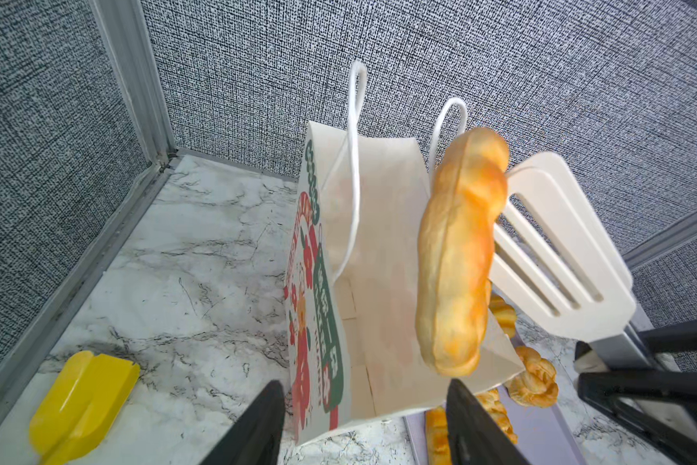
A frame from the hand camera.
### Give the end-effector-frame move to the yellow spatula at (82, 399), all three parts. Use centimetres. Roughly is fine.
left: 29, down: 17, forward: 12

